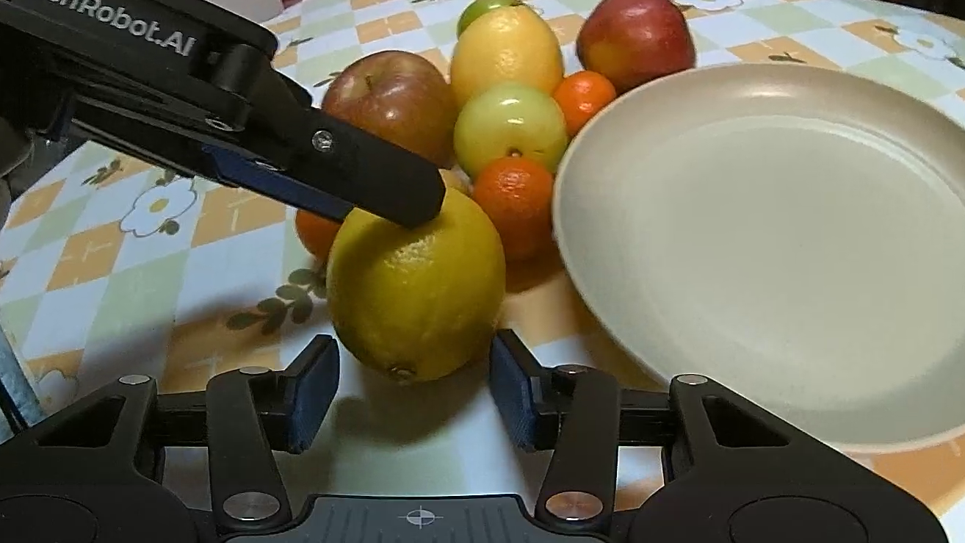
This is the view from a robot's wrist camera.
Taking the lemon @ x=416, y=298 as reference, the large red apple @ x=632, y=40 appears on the right side in the photo.
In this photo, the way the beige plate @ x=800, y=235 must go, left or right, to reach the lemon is left.
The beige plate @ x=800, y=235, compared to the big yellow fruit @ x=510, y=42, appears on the right side in the image.
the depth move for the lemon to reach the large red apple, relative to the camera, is farther
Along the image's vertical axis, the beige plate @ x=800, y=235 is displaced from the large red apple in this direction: down.
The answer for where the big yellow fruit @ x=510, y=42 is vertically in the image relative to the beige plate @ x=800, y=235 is up.
